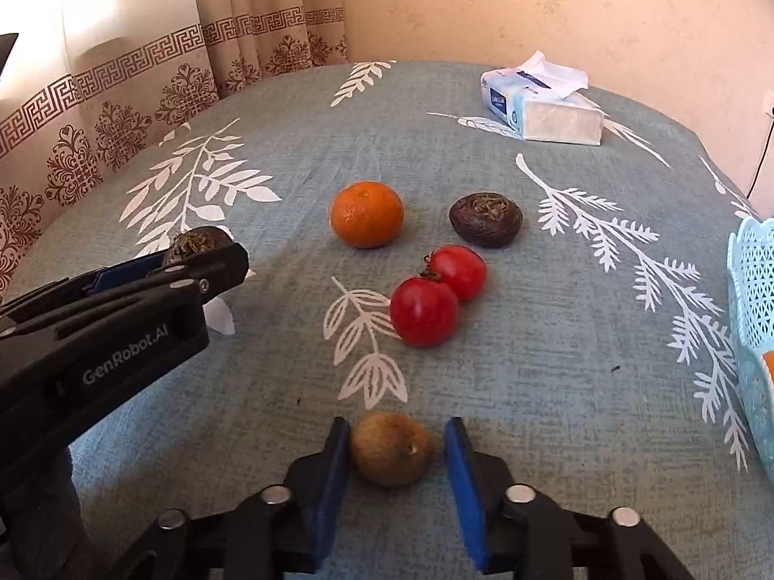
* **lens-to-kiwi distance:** 106 mm
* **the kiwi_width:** 28 mm
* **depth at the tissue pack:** 250 mm
